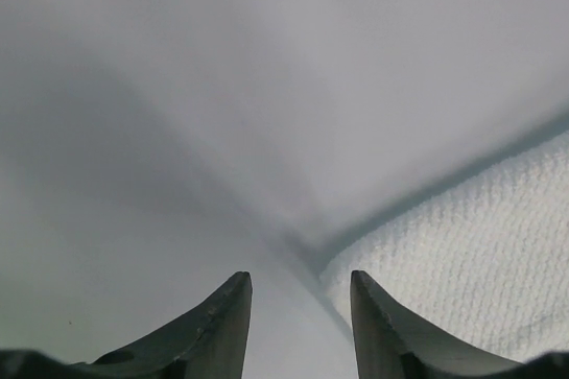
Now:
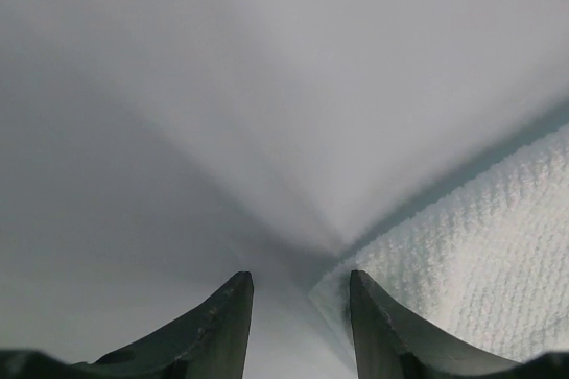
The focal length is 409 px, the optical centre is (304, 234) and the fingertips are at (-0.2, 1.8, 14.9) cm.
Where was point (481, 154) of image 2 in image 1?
[474, 162]
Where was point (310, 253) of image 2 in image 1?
[313, 245]
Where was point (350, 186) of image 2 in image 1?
[352, 184]
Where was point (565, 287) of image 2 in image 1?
[550, 288]
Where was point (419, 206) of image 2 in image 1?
[414, 202]
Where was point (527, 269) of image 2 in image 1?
[515, 268]
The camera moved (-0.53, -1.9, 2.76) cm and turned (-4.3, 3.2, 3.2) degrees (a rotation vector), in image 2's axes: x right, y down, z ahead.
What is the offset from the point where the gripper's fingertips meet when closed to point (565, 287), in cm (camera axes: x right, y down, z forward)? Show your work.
In image 1: (550, 288)
Lens distortion: small
Corrected for the turn = (550, 288) rotated by (4.3, -3.2, -3.2) degrees = (520, 243)
Disparity in x = 520 - 565 = -45 px
Pixels from centre = 520 - 304 = 216 px
Depth = (focal length × move right - pixels from centre × move ahead) / disparity = (409 × (-0.53) - 216 × 2.76) / (-45) = (-216.77 - 596.16) / (-45) = -812.93 / (-45) = 18.1 cm
Right of the camera ≈ 11.7 cm
Down from the camera ≈ 2.4 cm
Offset = (right, down, depth) - fingertips = (11.7, 2.4, 18.1) - (-0.2, 1.8, 14.9) = (11.9, 0.6, 3.2) cm
If I closed now, would that point be between the fingertips? no
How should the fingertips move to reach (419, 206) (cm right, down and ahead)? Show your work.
In image 1: (414, 202)
Lens distortion: small
Corrected for the turn = (414, 202) rotated by (4.3, -3.2, -3.2) degrees = (388, 166)
Disparity in y = 166 - 206 = -40 px
Pixels from centre = 166 - 234 = -68 px
Depth = (focal length × move down - pixels from centre × move ahead) / disparity = (409 × (-1.9) - (-68) × 2.76) / (-40) = (-777.1 - (-187.68)) / (-40) = -589.42 / (-40) = 14.7 cm
Right of the camera = (x - centre x) × depth / focal length = (419 - 304) × 14.7 / 409 = 4.1 cm
Down from the camera = (y - centre y) × depth / focal length = (206 - 234) × 14.7 / 409 = -1.0 cm
Offset = (right, down, depth) - fingertips = (4.1, -1.0, 14.7) - (-0.2, 1.8, 14.9) = (4.3, -2.8, -0.2) cm
If I closed now, would that point be between the fingertips? no
